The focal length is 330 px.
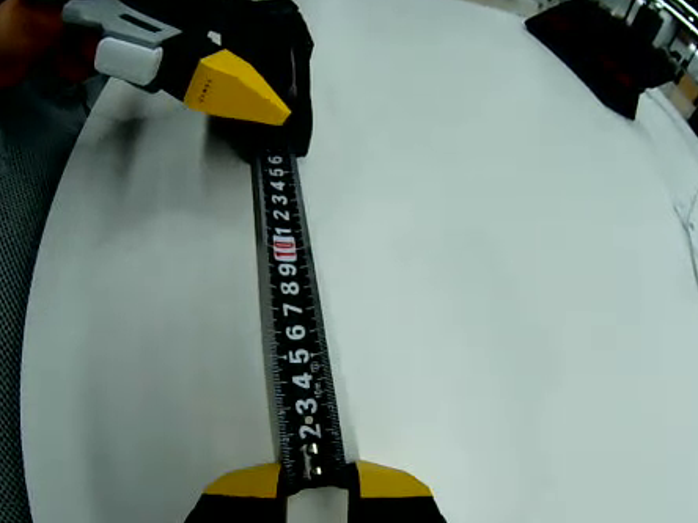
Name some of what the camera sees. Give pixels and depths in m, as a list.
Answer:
- case (266, 54): 0.149 m
- blade (293, 324): 0.121 m

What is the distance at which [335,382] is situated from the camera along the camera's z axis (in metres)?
0.129

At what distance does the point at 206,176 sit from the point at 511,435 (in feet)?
0.671

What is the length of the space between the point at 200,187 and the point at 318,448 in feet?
0.474

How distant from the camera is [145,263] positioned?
0.479 ft

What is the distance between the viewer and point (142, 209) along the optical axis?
0.160m

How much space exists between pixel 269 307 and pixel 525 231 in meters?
0.143

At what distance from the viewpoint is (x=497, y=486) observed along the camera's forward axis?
0.112 meters

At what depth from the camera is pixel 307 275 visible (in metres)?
0.132

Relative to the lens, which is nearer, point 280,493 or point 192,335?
point 280,493

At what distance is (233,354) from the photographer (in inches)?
5.14

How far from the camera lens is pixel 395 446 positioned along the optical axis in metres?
0.119

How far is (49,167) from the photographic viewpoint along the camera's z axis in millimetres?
180

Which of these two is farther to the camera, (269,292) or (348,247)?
(348,247)

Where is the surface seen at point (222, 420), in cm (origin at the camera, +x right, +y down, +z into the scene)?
(-5.1, 6.4, 11.8)

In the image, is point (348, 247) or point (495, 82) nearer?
point (348, 247)

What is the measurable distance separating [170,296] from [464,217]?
0.153 m

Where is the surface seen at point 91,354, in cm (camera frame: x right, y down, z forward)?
(-12.5, 4.3, 12.3)
